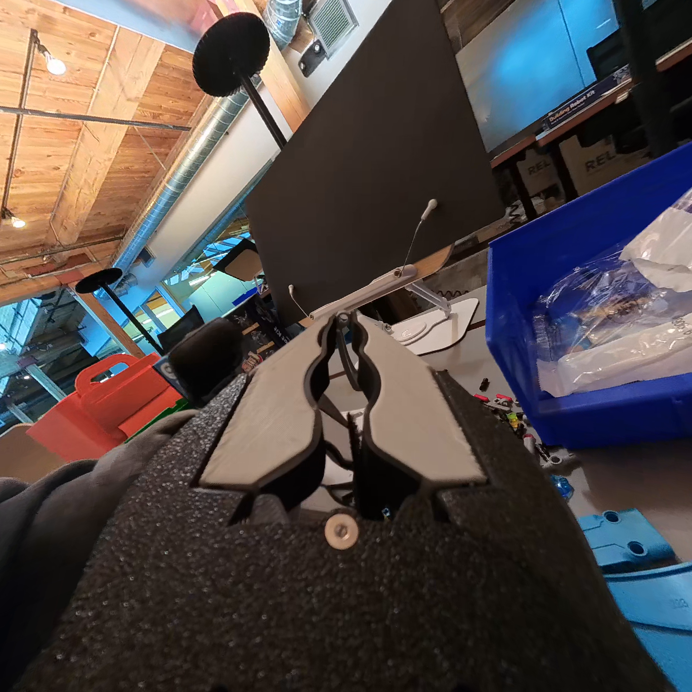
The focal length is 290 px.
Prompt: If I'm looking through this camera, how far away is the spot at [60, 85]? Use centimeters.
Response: 262.7 centimeters.

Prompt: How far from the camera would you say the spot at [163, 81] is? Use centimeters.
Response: 318.2 centimeters from the camera.

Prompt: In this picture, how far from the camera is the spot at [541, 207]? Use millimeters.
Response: Approximately 3162 millimeters.

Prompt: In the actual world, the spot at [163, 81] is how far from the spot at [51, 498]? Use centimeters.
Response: Just about 459.8 centimeters.

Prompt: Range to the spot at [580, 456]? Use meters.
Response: It's about 0.195 meters away.

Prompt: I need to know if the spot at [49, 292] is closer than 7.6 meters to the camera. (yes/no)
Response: Yes

